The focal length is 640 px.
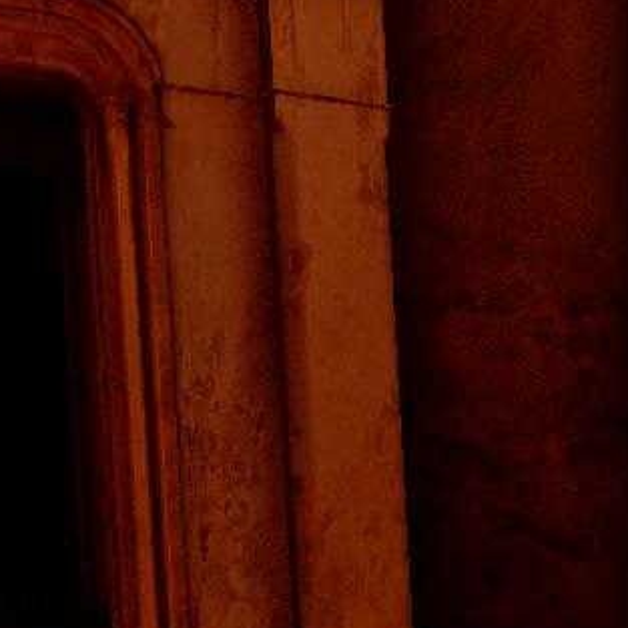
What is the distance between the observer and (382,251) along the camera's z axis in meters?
3.49

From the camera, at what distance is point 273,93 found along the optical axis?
3230 mm

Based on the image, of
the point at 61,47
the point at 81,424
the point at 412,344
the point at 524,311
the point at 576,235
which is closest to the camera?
the point at 61,47

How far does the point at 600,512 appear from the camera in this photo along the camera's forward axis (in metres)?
3.89

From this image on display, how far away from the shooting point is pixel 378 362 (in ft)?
11.4

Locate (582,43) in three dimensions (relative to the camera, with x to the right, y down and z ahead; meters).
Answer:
(1.70, -1.72, 3.82)

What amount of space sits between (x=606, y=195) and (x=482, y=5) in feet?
5.25

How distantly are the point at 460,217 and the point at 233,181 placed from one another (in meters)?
1.81

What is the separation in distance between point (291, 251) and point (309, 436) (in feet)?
3.06

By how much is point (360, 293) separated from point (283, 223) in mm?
546

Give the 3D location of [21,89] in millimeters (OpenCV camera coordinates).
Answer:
(-1843, -1457, 4493)

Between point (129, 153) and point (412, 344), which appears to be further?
point (412, 344)

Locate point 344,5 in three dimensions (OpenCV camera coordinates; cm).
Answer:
(18, -165, 341)

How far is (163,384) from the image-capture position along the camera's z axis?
325 cm

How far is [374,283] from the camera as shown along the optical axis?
11.4 ft

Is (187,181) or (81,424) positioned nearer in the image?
(187,181)

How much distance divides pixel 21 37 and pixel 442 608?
14.3ft

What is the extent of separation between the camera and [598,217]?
150 inches

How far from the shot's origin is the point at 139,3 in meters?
3.12

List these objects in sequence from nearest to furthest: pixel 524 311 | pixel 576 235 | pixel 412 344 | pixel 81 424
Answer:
pixel 576 235
pixel 524 311
pixel 412 344
pixel 81 424

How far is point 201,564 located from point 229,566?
14 cm

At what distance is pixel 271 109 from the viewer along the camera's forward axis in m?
3.27

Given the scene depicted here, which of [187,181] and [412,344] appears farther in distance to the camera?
[412,344]
